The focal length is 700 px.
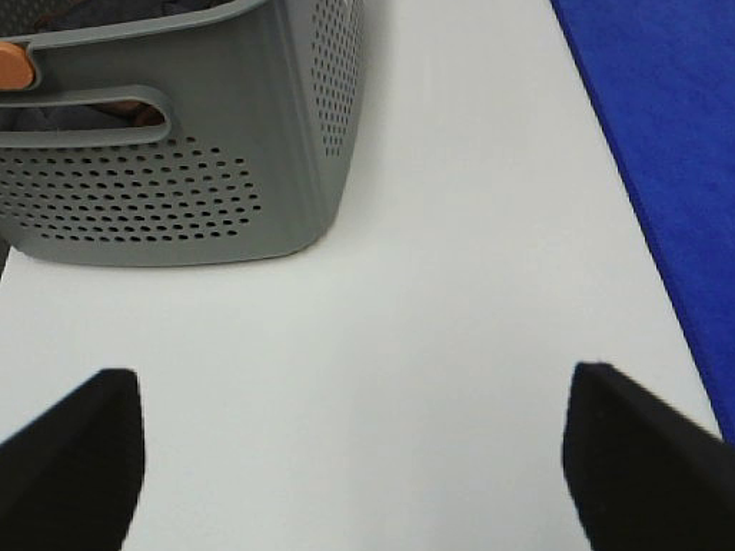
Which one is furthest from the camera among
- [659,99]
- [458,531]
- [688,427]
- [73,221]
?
[659,99]

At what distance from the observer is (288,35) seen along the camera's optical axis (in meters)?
0.340

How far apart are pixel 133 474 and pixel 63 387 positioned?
34.3cm

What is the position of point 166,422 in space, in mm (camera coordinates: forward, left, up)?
(404, 114, -83)

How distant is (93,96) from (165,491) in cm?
20.6

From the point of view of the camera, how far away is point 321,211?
1.473 feet

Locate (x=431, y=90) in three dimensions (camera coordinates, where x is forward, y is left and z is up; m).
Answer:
(0.548, -0.050, 0.145)

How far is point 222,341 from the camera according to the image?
1.418ft

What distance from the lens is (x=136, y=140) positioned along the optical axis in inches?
14.16

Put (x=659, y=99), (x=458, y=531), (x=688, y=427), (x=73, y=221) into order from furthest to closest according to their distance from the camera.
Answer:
(x=659, y=99) → (x=73, y=221) → (x=458, y=531) → (x=688, y=427)

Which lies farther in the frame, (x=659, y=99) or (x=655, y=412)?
(x=659, y=99)

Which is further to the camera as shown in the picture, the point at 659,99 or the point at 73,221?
the point at 659,99

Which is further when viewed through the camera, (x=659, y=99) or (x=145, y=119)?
(x=659, y=99)

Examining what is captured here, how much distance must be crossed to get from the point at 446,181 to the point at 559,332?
0.450 feet

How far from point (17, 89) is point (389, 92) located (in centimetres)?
29.7

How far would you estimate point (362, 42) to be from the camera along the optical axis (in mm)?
552

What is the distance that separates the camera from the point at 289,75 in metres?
0.355

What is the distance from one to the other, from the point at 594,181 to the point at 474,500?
230 mm

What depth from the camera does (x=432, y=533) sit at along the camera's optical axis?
13.93 inches

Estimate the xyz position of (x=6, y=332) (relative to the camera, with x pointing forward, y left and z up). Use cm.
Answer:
(45.4, 23.1, -3.6)

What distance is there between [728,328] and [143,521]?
329 millimetres

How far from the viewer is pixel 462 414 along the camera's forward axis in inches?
15.25

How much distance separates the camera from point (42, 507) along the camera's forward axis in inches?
3.38
